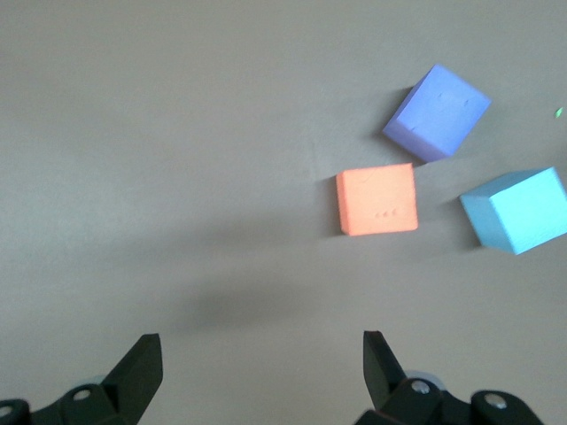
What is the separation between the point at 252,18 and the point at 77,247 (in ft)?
1.02

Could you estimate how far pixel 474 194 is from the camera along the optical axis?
13.04 inches

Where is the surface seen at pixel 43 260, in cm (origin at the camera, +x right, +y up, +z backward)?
(-27.1, -5.3, -38.0)

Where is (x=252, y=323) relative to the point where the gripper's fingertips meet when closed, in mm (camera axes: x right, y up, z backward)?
(-26, -60, -210)

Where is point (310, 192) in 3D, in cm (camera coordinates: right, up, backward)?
(2.6, 2.3, -36.2)

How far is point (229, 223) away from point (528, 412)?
0.31 m

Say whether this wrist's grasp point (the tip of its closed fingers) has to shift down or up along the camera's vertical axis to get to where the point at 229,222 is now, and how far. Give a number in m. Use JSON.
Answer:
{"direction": "up", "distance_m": 0.050}

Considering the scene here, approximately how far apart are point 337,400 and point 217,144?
308mm

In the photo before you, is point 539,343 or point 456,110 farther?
point 539,343

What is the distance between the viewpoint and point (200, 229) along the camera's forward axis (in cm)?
37.0

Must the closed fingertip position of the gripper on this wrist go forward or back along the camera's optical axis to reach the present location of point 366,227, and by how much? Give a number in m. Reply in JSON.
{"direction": "forward", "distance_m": 0.143}

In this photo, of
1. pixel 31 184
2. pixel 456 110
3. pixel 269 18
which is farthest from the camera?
pixel 31 184

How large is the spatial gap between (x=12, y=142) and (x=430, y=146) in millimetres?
436

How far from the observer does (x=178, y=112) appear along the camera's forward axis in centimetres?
36.3

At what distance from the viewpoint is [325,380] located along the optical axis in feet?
1.23

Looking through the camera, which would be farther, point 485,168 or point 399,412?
point 485,168

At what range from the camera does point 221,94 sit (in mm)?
359

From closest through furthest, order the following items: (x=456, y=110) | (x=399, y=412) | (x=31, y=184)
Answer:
(x=399, y=412), (x=456, y=110), (x=31, y=184)

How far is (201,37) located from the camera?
0.36 metres

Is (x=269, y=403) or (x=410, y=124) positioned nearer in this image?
(x=410, y=124)

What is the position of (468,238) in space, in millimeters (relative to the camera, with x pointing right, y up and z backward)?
(191, -26, -357)

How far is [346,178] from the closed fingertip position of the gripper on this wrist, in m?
0.18

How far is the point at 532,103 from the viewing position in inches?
13.62

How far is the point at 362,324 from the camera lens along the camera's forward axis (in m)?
0.37

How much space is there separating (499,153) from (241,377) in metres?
0.36

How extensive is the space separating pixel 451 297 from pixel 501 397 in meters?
0.29

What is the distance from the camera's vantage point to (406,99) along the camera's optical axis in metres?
0.34
